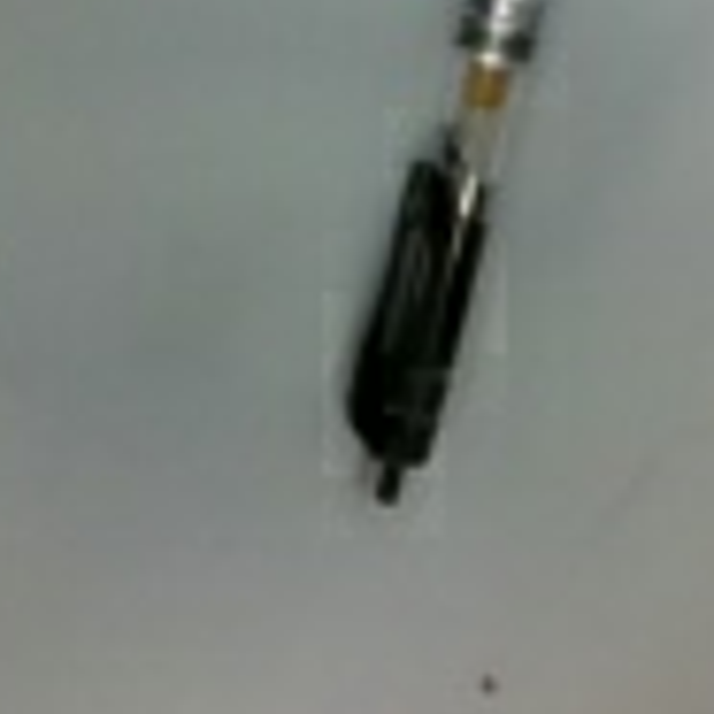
Roughly how far is the spot at pixel column 479, row 618 from the spot at pixel column 418, row 641 in the actual scene (mm)? Answer in a sentence.
Answer: In the real scene, the spot at pixel column 479, row 618 and the spot at pixel column 418, row 641 are separated by 12 mm, point to point.
Camera distance of the spot at pixel column 364, row 211 (mm)? Answer in a sentence.
Answer: The range from the camera to the spot at pixel column 364, row 211 is 193 mm.
What's the spatial distance between the spot at pixel column 326, row 195 and the spot at pixel column 433, row 111 (mm)? Answer in a sentence.
Answer: In the real scene, the spot at pixel column 326, row 195 and the spot at pixel column 433, row 111 are separated by 22 mm, point to point.
Depth estimate for the spot at pixel column 587, row 648, please. I need it in mm. Answer in a sentence.
Answer: The spot at pixel column 587, row 648 has a depth from the camera of 216 mm.
